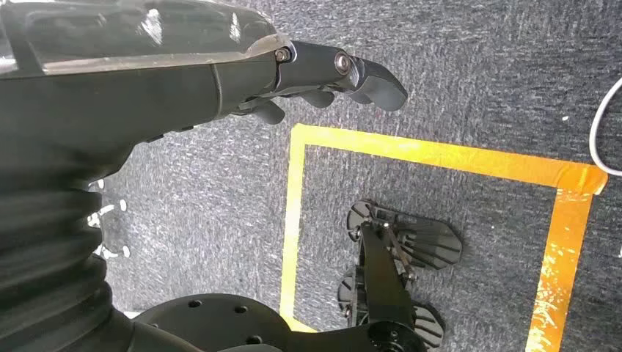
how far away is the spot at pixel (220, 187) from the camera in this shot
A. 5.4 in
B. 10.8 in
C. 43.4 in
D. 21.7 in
D.
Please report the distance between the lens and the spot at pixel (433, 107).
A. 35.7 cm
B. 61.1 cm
A.
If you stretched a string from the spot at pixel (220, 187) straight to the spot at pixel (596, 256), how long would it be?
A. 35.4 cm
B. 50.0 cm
B.
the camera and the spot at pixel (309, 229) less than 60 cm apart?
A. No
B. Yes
B.
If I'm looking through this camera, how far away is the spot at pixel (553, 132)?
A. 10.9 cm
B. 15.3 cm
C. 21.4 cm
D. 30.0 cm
D.
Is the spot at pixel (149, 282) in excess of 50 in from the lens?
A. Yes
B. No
B.
